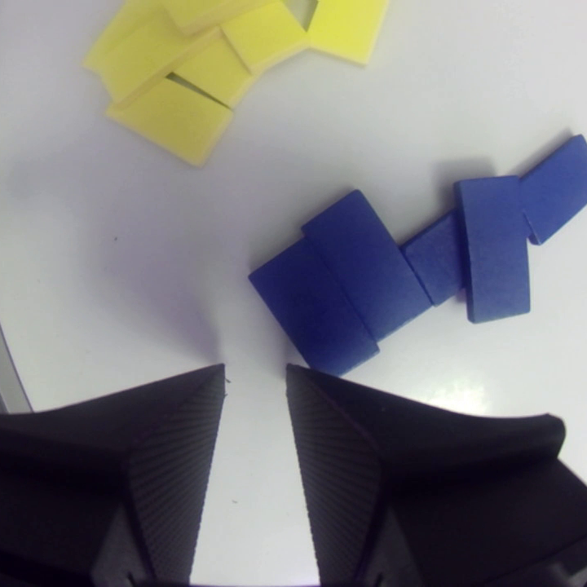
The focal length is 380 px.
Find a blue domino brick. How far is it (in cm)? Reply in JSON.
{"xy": [294, 282], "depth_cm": 11.0}
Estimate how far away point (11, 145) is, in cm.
12.9
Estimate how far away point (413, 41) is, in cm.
9.9
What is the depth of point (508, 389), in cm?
10.8
